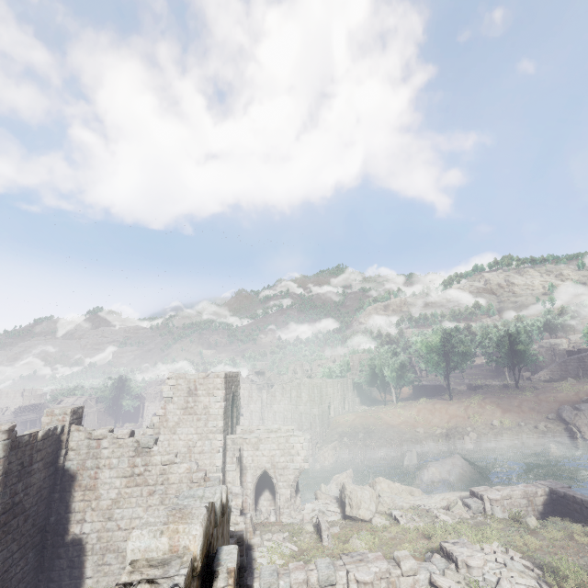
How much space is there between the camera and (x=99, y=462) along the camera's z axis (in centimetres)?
1555

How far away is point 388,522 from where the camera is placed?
56.5 feet

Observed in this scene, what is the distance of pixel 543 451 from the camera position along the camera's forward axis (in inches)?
1372

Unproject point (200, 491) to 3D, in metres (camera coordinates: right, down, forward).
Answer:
(-1.72, 3.65, 5.43)

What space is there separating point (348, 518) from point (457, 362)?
35555 mm

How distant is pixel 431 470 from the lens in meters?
30.2

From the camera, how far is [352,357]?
75.9 m

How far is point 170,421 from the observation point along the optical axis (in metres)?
21.0

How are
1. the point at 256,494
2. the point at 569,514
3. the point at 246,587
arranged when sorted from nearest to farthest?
1. the point at 246,587
2. the point at 569,514
3. the point at 256,494

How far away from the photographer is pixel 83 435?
15.8m

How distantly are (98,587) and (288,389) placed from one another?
36.0m

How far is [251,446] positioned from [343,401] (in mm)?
37811

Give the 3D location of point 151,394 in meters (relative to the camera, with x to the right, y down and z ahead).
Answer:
(-35.72, 25.15, 73.50)

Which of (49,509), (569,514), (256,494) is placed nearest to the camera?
(49,509)

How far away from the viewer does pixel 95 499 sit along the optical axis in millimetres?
15102

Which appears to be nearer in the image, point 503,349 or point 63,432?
point 63,432

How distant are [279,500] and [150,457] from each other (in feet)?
32.6

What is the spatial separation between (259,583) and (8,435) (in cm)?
1130

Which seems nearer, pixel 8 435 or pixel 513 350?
pixel 8 435

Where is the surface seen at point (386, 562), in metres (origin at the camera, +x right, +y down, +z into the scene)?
(3.75, 10.93, 11.95)

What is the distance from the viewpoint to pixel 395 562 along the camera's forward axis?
1240 cm

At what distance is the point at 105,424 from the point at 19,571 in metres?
78.8

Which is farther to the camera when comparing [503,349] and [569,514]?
[503,349]
